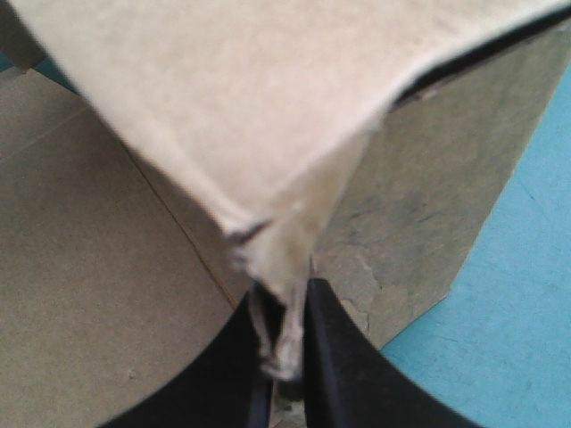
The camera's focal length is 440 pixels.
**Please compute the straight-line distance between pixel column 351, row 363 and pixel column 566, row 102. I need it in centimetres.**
approx 27.1 centimeters

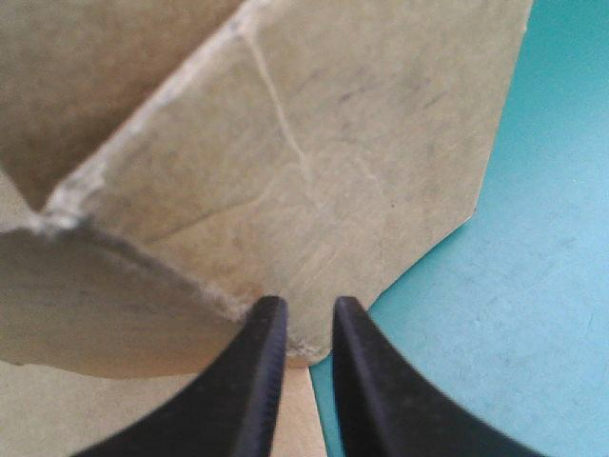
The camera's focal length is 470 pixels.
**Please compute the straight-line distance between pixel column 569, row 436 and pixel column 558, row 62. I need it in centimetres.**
approx 19.5 centimeters

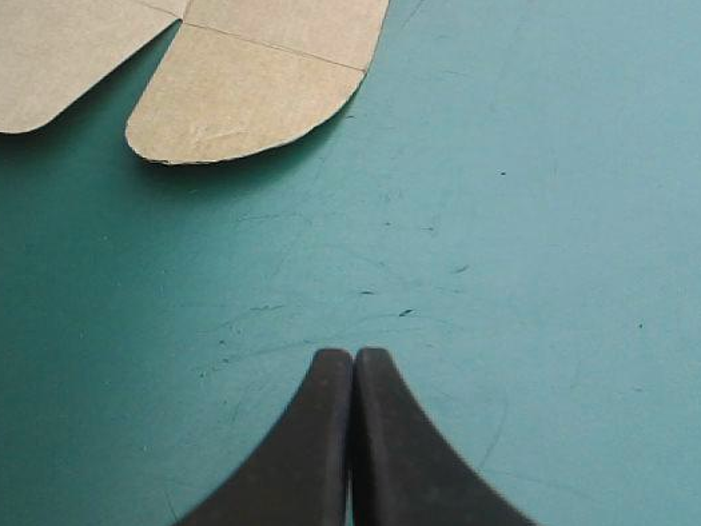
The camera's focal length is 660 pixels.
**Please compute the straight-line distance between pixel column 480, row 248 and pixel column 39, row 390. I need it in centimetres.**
approx 19.6 centimeters

